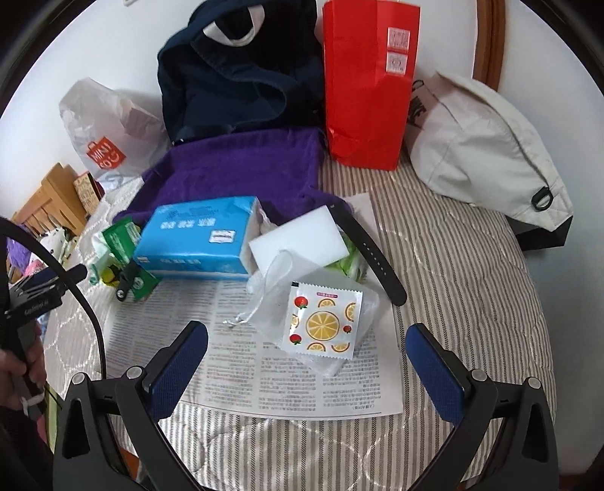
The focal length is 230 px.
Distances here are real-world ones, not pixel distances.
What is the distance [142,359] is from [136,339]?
1.18 inches

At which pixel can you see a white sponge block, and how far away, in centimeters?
(295,238), 20.4 centimeters

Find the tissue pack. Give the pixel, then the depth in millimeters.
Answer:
(196,238), 225 millimeters

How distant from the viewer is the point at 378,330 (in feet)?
0.694

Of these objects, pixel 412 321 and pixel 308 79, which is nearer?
pixel 412 321

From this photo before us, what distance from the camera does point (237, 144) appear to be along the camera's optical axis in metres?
0.400

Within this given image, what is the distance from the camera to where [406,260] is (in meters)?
0.257

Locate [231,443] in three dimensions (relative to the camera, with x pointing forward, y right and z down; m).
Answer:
(0.161, -0.072, 0.179)

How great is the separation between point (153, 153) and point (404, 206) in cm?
55.6

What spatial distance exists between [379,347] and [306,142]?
1.109ft

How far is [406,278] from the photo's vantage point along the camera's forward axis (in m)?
0.243

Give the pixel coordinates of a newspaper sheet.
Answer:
(302, 382)

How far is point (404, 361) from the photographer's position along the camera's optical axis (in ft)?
0.632

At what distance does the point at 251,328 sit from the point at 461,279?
24.7 centimetres

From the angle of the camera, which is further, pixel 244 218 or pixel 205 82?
pixel 205 82

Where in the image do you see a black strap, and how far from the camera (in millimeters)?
[372, 253], 236 millimeters

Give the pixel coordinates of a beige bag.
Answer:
(487, 147)

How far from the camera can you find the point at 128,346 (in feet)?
0.714

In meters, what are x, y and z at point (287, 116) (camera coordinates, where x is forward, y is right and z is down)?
(0.341, -0.033, -0.238)

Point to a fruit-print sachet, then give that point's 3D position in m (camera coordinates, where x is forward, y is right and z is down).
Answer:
[321, 321], at (0.197, 0.013, 0.056)

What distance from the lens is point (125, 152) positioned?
0.368m

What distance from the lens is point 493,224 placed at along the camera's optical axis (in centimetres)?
27.3

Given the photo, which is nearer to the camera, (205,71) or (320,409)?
(320,409)
